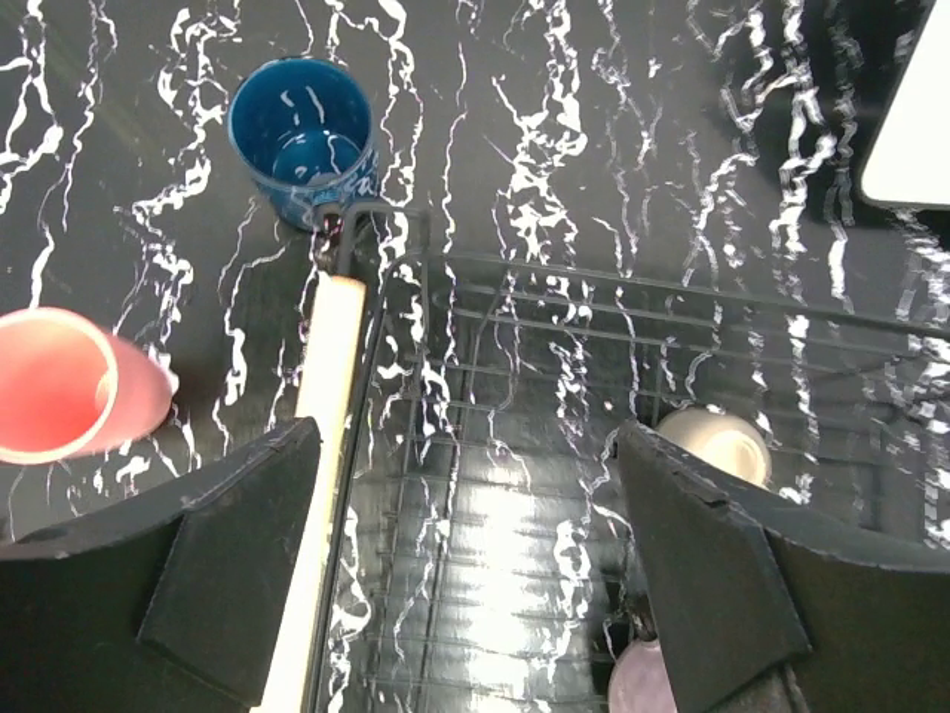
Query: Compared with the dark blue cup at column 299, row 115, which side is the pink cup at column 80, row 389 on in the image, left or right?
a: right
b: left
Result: b
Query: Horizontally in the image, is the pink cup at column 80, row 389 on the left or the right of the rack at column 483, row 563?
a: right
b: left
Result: b
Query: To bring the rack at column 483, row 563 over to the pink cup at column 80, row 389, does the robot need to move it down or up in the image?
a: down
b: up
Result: b
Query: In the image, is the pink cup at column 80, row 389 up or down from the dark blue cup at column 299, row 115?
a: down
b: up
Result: a
